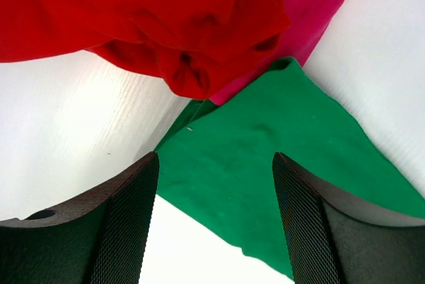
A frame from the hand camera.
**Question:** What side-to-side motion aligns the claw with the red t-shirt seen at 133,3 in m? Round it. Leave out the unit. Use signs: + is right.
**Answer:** -0.04

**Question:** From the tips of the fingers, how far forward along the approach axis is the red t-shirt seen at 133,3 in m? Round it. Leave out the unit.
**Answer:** 0.04

